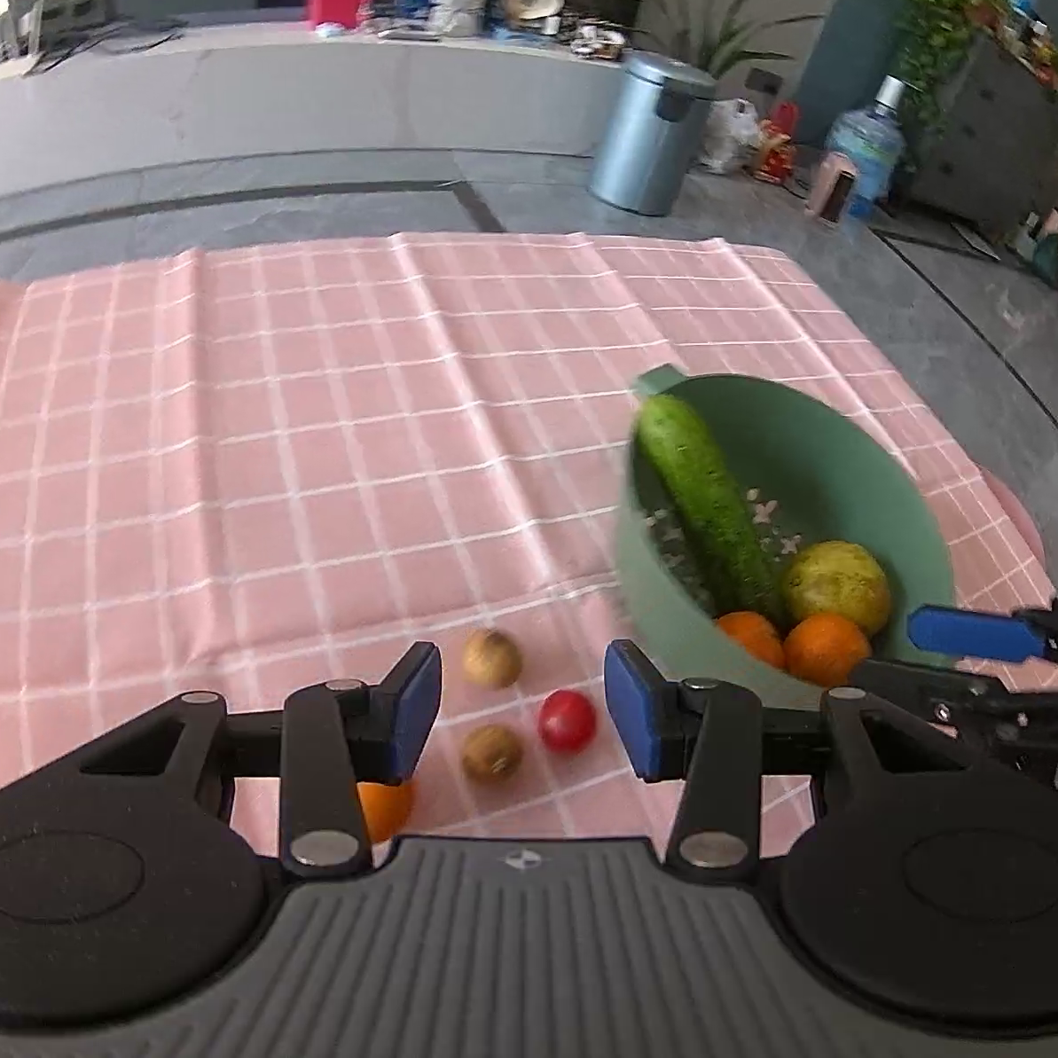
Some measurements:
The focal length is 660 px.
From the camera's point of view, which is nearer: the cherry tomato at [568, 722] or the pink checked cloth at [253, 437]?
cherry tomato
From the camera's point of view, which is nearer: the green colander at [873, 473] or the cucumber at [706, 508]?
cucumber
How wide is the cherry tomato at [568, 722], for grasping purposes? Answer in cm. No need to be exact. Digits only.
3
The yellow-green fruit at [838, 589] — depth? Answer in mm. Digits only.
307
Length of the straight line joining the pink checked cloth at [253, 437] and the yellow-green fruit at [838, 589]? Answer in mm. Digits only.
327
